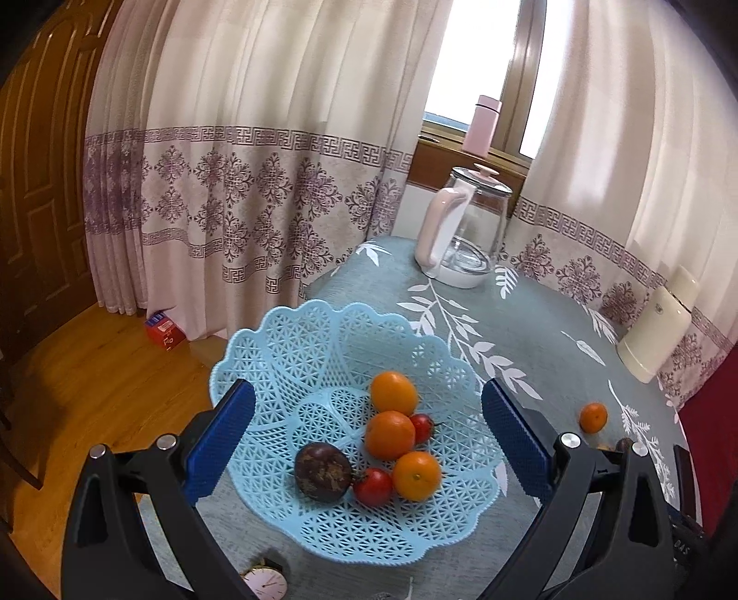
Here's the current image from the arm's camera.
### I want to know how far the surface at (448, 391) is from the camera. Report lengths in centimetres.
24.3 centimetres.

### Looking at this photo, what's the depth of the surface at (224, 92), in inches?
The camera is 23.5 inches from the surface at (224, 92).

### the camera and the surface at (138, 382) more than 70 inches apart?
no

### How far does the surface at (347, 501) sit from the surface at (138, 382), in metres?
Roughly 1.156 metres.

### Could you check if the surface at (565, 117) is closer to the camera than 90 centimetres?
yes

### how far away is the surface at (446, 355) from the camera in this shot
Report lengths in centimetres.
I'd say 25.4 centimetres.

